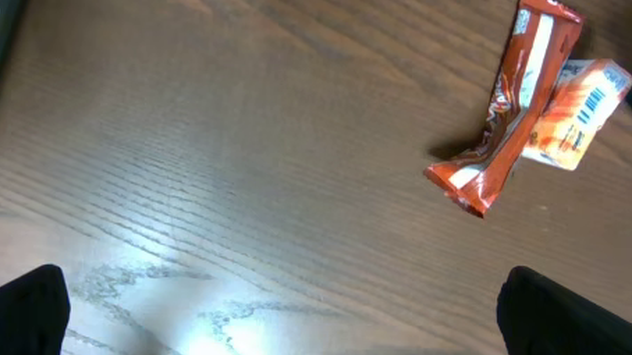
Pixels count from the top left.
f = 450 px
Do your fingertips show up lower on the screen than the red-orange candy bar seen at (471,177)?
Yes
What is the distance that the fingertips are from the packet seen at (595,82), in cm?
Roughly 29.6 centimetres
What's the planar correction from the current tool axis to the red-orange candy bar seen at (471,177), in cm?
Right: 13.2 centimetres, then down: 9.3 centimetres
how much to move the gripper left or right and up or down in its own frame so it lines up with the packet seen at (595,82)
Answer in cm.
Right: 20.7 centimetres, then down: 2.9 centimetres
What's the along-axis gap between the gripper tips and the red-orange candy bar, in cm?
Roughly 19.6 centimetres
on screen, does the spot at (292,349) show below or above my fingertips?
Below
